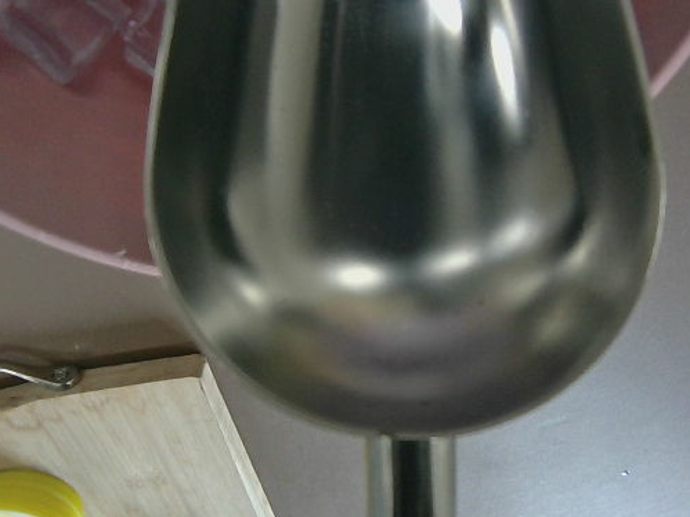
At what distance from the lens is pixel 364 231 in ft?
0.407

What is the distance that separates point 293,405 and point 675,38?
10.9cm

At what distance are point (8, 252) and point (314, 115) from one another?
0.196 metres

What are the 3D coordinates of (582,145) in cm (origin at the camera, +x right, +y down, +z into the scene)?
(4.7, -2.2, 12.7)

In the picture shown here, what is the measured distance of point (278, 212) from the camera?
12.6 centimetres

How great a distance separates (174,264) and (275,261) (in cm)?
1.9

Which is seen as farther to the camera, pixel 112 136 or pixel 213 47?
pixel 112 136

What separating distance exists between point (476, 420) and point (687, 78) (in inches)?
7.17

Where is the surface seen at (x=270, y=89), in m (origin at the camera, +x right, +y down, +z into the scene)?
(-0.015, -0.033, 0.128)

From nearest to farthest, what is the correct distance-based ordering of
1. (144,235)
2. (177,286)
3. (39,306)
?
1. (177,286)
2. (144,235)
3. (39,306)

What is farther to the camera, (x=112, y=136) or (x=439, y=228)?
(x=112, y=136)

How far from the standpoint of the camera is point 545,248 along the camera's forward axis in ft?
0.413

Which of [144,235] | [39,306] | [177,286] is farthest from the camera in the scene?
[39,306]

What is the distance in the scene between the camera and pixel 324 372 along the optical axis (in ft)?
0.402

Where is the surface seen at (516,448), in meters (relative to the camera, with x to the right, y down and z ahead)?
(0.098, 0.109, 0.363)

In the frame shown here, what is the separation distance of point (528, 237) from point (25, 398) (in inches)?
10.41

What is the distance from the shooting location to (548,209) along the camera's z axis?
127mm

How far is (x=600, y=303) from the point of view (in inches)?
4.96

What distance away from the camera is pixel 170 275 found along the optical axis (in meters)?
0.119

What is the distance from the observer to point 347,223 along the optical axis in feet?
0.409

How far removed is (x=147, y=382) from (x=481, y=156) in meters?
0.218

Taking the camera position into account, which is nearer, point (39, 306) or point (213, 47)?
point (213, 47)

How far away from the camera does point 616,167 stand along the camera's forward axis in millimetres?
124
